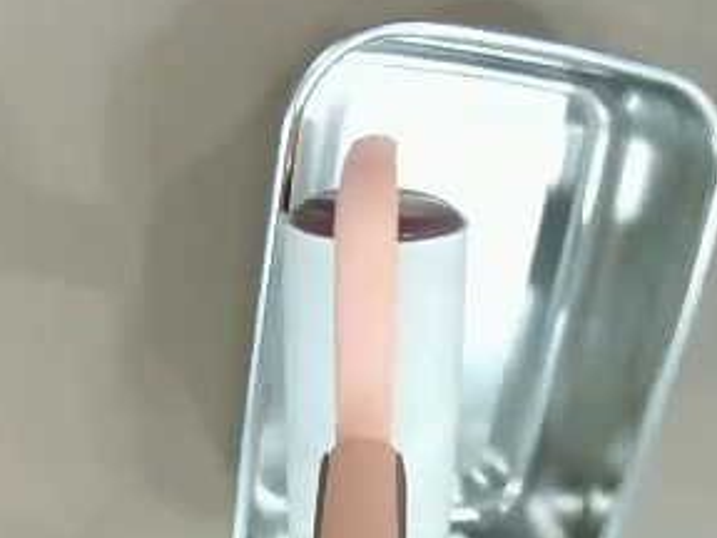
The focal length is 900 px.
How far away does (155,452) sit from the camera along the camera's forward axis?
0.295 meters

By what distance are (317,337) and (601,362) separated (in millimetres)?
135

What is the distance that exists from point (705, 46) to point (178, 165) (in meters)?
0.182

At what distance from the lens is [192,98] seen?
0.260m

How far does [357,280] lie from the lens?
0.548ft

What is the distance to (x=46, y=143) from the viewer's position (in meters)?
0.254

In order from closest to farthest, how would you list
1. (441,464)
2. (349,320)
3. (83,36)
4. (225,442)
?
1. (349,320)
2. (441,464)
3. (83,36)
4. (225,442)

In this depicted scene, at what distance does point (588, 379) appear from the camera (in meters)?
0.301

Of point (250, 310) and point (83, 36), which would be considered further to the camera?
point (250, 310)

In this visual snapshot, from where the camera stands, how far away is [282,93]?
26.6 cm

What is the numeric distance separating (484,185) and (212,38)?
0.320ft

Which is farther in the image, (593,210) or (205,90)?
(593,210)

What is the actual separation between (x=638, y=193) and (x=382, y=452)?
15.3 centimetres

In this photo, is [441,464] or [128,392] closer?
[441,464]

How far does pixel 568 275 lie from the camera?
0.306 m

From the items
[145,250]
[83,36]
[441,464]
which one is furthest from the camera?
[145,250]

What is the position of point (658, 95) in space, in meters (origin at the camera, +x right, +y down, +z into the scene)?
(0.086, -0.052, 0.251)

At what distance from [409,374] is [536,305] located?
0.129 metres

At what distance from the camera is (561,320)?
31.1 centimetres

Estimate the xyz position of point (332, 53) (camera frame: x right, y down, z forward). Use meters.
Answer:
(-0.006, -0.051, 0.209)

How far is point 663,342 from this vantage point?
263 millimetres

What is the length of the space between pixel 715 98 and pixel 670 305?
8.9 cm

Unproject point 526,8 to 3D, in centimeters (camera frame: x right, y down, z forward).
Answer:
(5.2, -8.3, 27.5)
